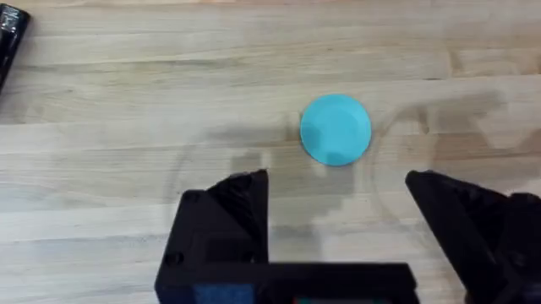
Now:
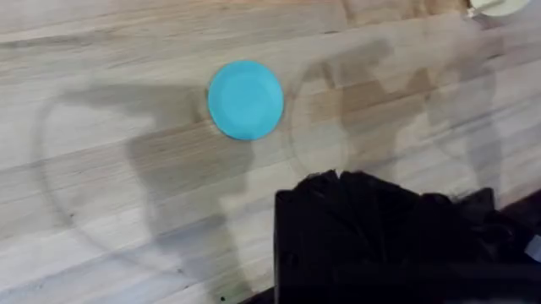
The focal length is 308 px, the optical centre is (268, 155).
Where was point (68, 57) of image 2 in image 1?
[205, 75]
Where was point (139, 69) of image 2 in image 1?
[252, 91]
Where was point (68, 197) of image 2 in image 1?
[178, 178]
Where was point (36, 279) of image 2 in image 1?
[142, 236]
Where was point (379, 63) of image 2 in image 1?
[486, 116]
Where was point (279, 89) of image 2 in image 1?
[368, 124]
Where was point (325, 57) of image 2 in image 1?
[423, 102]
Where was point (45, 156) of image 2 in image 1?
[172, 144]
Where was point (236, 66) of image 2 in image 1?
[331, 98]
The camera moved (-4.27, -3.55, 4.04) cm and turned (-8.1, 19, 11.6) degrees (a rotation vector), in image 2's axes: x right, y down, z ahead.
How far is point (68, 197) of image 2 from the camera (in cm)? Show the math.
Same point in image 1: (178, 178)
Lens distortion: small
Corrected for the turn = (178, 178) rotated by (8.1, -19, -11.6) degrees = (55, 167)
Parallax in y = 167 - 197 = -30 px
Pixels from centre = 167 - 155 = 12 px
Depth = (focal length × move down - pixels from centre × move ahead) / parallax = (308 × (-3.55) - 12 × 4.04) / (-30) = (-1093.4 - 48.48) / (-30) = -1141.88 / (-30) = 38.1 cm
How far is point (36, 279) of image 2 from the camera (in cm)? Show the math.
Same point in image 1: (142, 236)
Lens distortion: small
Corrected for the turn = (142, 236) rotated by (8.1, -19, -11.6) degrees = (27, 242)
Parallax in y = 242 - 279 = -37 px
Pixels from centre = 242 - 155 = 87 px
Depth = (focal length × move down - pixels from centre × move ahead) / parallax = (308 × (-3.55) - 87 × 4.04) / (-37) = (-1093.4 - 351.48) / (-37) = -1444.88 / (-37) = 39.1 cm
